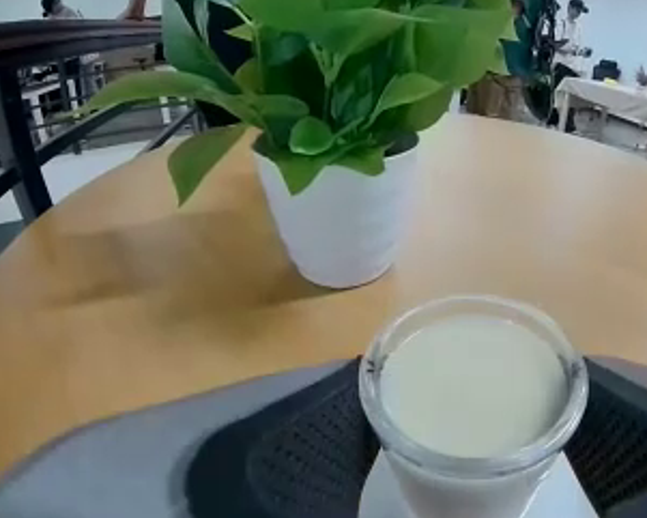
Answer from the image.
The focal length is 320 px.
Input: Camera distance of the spot at <299, 254>?
Output: roughly 22.6 centimeters
Input: How much distance separates the camera from the spot at <536, 370>?
Output: roughly 6.9 centimeters
Input: Where along the depth axis is the cup near <473, 409>, counting from the camera?
Output: roughly 6.9 centimeters
